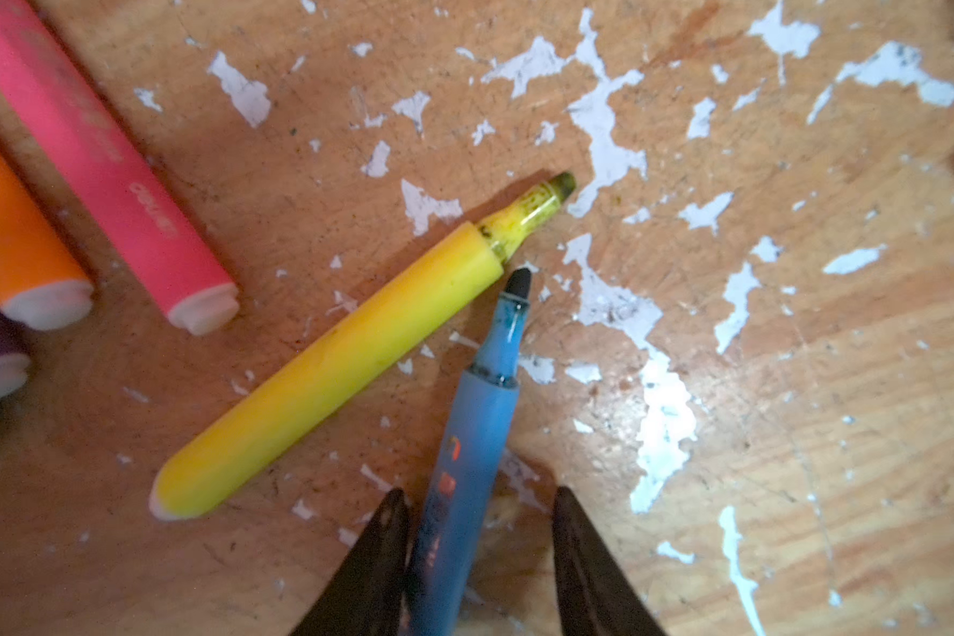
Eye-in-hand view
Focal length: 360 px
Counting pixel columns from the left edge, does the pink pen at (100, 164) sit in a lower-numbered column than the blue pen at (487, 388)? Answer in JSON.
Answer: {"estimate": "yes"}
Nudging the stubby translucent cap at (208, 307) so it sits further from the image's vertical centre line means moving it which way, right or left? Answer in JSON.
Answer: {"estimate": "left"}
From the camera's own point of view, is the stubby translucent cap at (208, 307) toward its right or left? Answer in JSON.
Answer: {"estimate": "left"}
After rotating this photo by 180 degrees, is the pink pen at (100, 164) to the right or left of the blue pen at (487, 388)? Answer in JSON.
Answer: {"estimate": "right"}
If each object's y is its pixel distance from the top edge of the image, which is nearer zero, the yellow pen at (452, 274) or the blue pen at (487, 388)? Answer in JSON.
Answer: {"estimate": "the yellow pen"}
